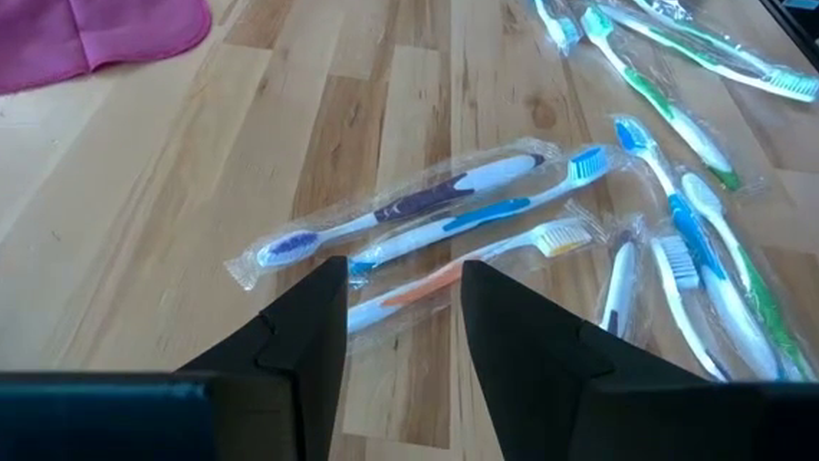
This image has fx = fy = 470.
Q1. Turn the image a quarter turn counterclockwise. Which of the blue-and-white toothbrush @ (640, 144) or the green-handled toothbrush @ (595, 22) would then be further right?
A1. the blue-and-white toothbrush

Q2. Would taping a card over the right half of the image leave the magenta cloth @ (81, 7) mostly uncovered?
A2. yes

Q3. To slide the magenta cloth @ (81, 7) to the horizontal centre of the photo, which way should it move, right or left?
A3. right

